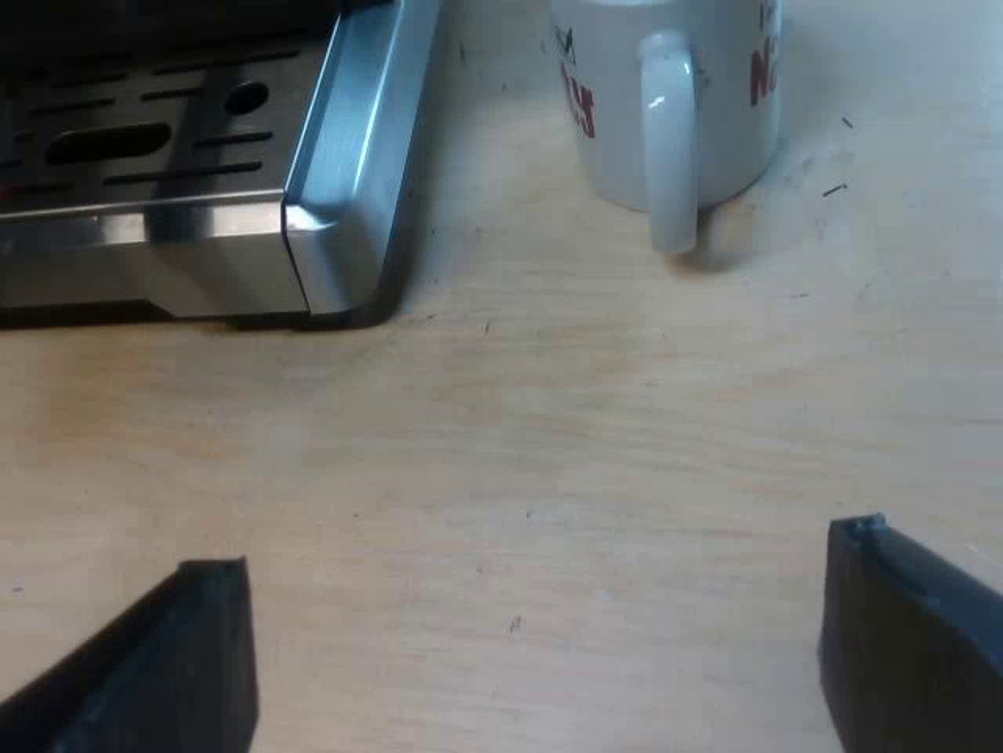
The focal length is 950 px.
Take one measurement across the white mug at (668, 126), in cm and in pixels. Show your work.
Physical size ≈ 7.6 cm
Opposite edges: (574, 126), (778, 126)
Size in the image = 778 − 574 = 204 px
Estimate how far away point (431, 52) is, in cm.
46.4
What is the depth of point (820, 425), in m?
0.311
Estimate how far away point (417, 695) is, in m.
0.289
